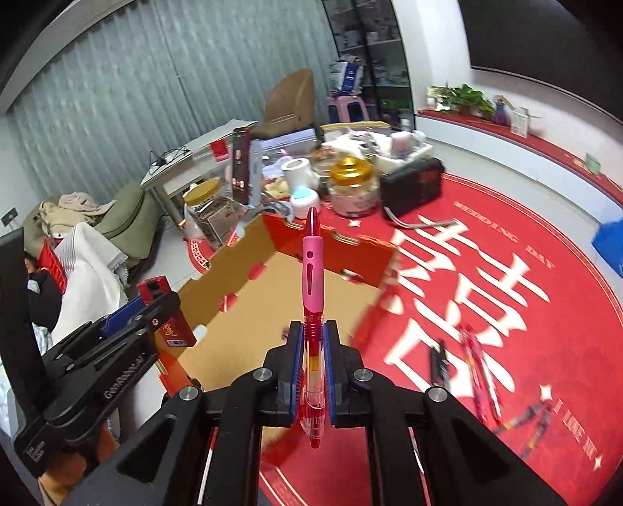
- Point column 182, row 169 is how far from the camera?
A) 1119 mm
B) 671 mm
- A
- Estimate the distance between the camera and point column 418, row 106.
A) 3062 mm
B) 1550 mm
- B
- Roughly how much farther back than point column 312, row 412 is point column 232, row 247?
A) 466 mm
B) 267 mm
- B
- Please report the distance between the lens and point column 319, row 462.
A) 197 mm
B) 397 mm
C) 563 mm
D) 280 mm
- A
- Farther one, point column 394, row 340 or point column 151, row 399?
A) point column 151, row 399
B) point column 394, row 340
- A
- Point column 312, row 412 and point column 319, row 462: distance?
A) 91 mm
B) 167 mm
- B
